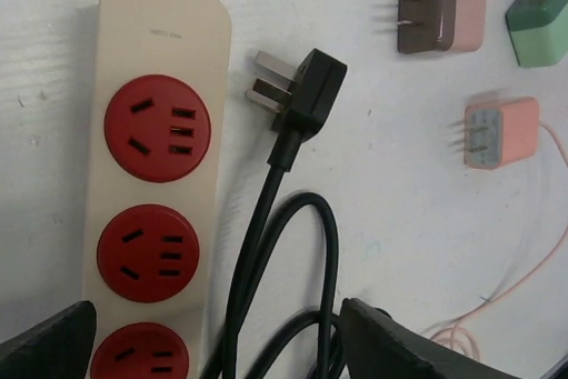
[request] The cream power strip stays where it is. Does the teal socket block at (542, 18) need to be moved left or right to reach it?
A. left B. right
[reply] A.
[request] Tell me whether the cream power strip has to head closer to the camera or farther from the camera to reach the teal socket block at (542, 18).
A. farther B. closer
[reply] A.
